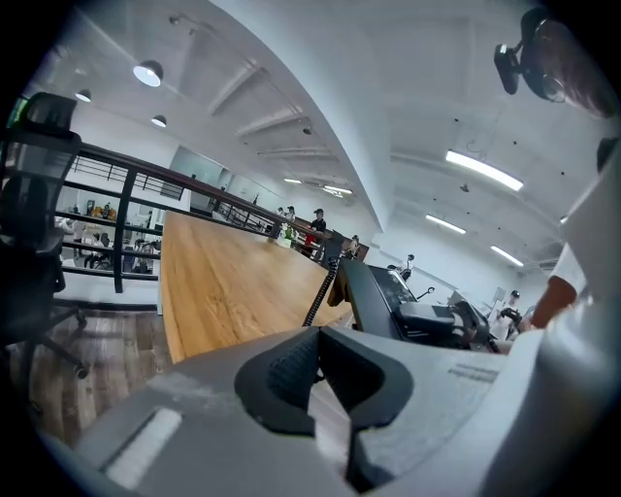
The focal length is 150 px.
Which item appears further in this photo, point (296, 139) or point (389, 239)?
point (389, 239)

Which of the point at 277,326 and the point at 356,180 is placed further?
the point at 356,180

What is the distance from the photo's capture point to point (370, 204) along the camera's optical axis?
3136 mm

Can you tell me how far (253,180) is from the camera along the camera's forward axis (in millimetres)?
5801

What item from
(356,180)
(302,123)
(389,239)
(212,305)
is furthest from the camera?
(389,239)

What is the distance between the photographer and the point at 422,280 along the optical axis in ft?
13.622

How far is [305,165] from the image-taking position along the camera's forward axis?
17.014 ft

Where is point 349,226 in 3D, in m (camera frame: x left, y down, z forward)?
(-1.451, -1.068, 5.640)

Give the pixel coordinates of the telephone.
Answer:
(387,297)

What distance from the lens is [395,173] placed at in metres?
3.327

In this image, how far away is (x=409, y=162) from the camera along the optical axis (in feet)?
8.629

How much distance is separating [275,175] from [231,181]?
77.66 inches

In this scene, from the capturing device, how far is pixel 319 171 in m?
5.160

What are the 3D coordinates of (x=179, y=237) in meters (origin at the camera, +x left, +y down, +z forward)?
(0.491, -0.060, 0.425)

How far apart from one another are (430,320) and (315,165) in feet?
18.913

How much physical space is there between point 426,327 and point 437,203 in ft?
16.709

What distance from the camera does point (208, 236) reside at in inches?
23.08

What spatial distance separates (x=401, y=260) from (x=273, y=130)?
19.603 ft
